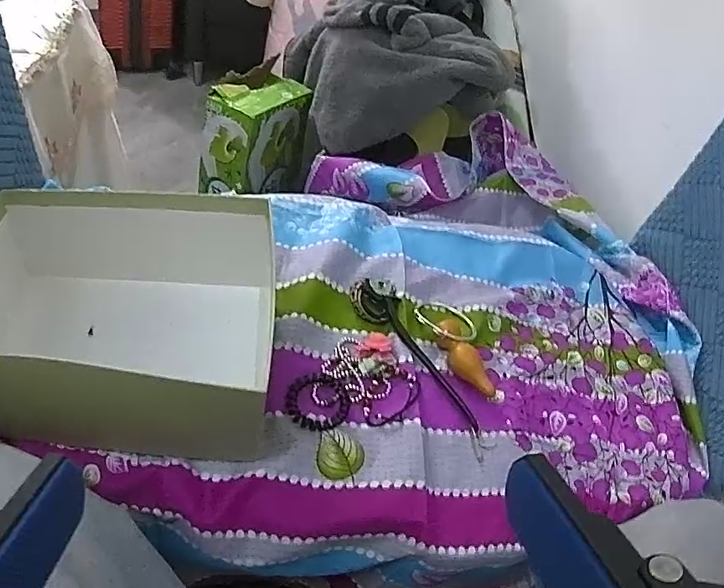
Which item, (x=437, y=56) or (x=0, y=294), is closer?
(x=0, y=294)

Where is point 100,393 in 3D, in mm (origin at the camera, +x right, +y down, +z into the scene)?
(-162, 62, 288)

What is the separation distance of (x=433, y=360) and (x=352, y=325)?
0.083 metres

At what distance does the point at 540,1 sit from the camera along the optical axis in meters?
0.897

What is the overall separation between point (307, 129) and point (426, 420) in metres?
0.679

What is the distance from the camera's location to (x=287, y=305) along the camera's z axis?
0.464 meters

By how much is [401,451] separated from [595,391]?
0.824 feet

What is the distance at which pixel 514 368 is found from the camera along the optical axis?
1.625 ft

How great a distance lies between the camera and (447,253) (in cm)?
58.1

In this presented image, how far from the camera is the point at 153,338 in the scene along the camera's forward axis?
418 mm

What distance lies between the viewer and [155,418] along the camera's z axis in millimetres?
309

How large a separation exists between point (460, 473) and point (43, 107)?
63.3 centimetres

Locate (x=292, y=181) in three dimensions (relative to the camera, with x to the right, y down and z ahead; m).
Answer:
(-0.144, -0.237, 1.058)

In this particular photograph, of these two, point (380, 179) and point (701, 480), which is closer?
point (701, 480)

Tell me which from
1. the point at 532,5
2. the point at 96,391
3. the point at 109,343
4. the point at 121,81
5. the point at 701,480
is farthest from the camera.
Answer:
the point at 121,81

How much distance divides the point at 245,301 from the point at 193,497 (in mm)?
190

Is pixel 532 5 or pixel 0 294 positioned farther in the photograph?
pixel 532 5

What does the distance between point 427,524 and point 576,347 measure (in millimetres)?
290

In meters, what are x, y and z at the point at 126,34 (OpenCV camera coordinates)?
(-0.737, -0.858, 1.393)

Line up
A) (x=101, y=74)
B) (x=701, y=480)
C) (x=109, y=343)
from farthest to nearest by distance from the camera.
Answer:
(x=101, y=74), (x=701, y=480), (x=109, y=343)

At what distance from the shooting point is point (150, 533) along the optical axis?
1.075ft

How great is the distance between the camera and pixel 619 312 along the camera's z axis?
578 mm

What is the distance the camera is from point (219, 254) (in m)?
0.440
